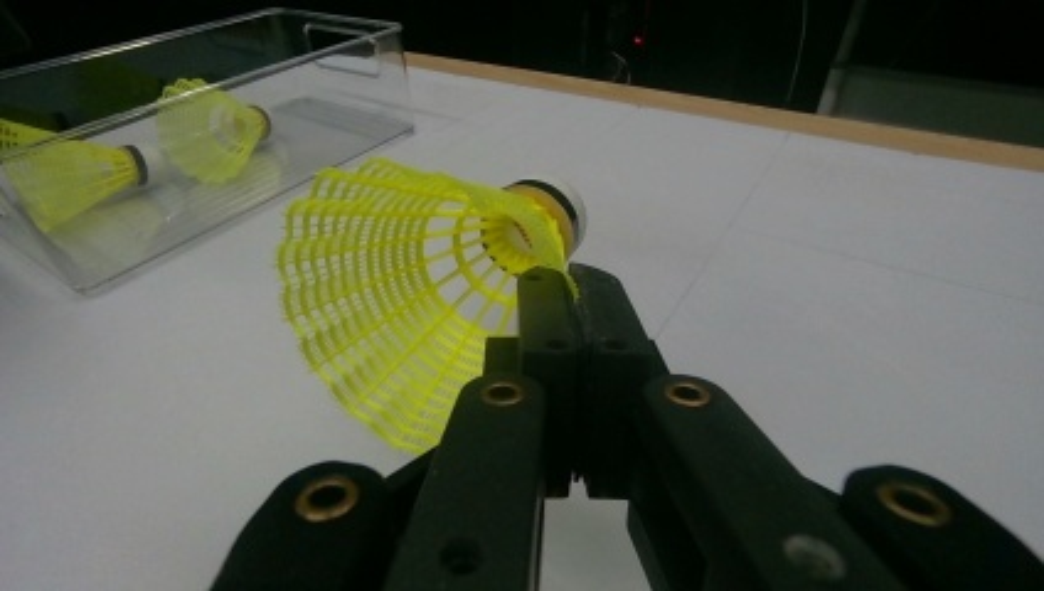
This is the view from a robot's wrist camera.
I'm wondering whether the yellow shuttlecock located at (212, 129) is less wide than 29 mm. Write 1 for yes and 0 for no.

0

Tell me the distance from the viewpoint to the yellow shuttlecock located at (212, 129). Give it in mm. Tell me briefly.

The yellow shuttlecock located at (212, 129) appears at a camera distance of 286 mm.

